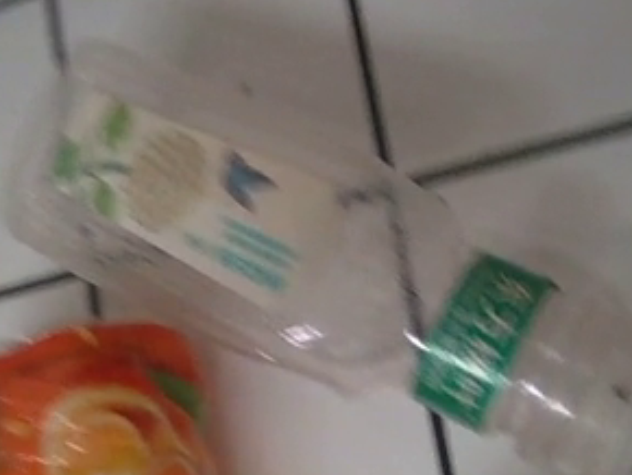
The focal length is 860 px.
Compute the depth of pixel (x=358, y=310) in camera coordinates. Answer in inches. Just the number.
8
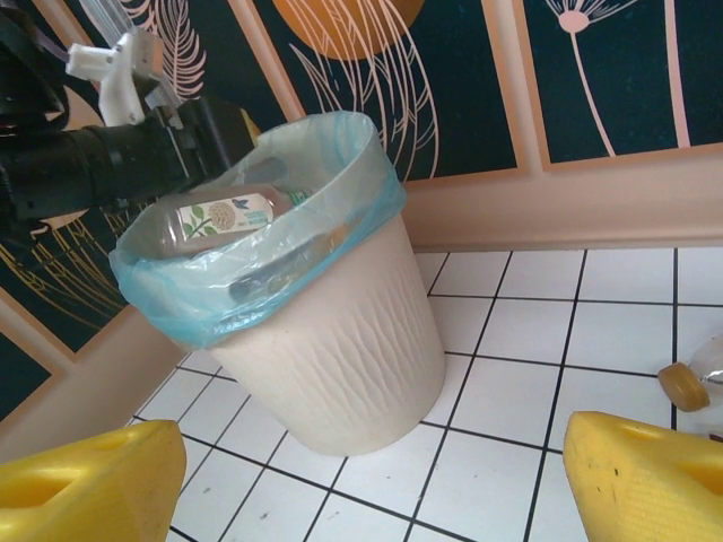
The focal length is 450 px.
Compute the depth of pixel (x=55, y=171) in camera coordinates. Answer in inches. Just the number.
12
